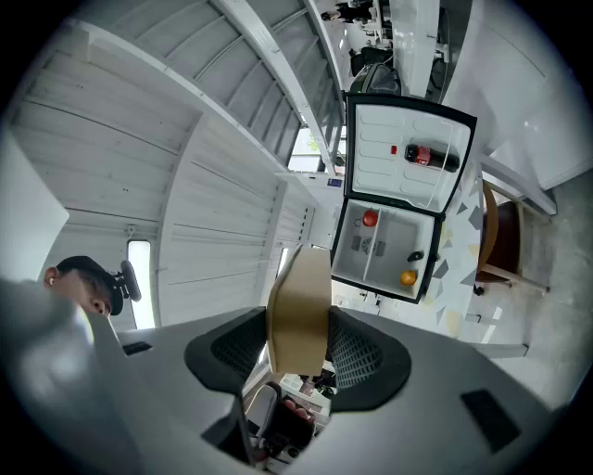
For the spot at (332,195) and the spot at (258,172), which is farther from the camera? the spot at (332,195)
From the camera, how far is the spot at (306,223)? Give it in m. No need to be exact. 4.1 m
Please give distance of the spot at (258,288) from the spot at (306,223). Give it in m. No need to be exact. 2.3 m
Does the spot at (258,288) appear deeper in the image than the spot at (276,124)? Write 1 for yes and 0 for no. 1
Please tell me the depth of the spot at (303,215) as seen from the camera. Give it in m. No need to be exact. 4.0 m
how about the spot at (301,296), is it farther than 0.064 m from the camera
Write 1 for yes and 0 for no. 1
